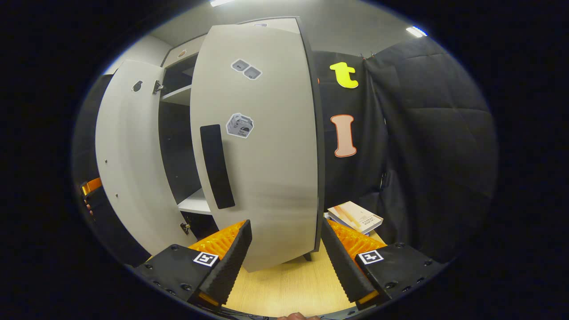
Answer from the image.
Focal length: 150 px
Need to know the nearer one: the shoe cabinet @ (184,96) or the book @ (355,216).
the shoe cabinet
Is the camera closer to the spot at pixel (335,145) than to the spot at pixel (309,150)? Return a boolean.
false
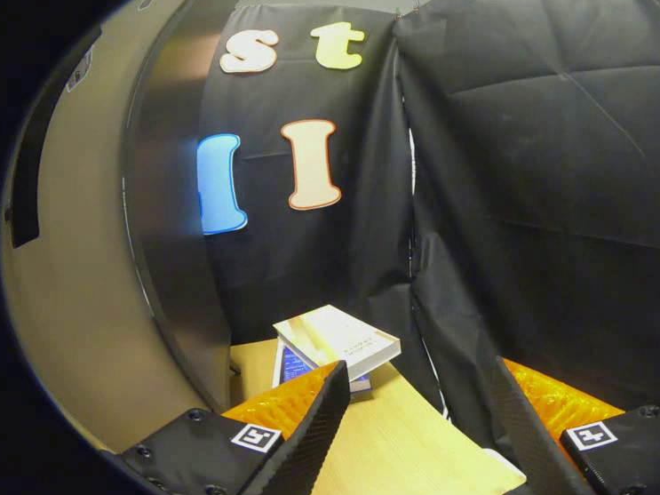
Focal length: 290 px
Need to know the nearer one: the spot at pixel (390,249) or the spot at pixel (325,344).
the spot at pixel (325,344)
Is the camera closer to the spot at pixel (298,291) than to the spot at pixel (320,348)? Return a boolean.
false
